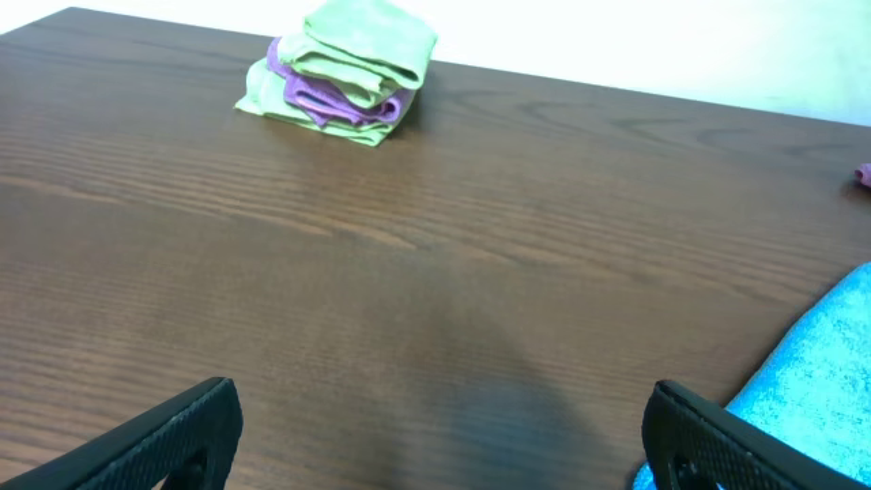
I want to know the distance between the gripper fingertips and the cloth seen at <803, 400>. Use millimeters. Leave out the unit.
263
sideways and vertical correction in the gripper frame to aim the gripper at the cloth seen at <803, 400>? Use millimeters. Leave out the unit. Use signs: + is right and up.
207, -116
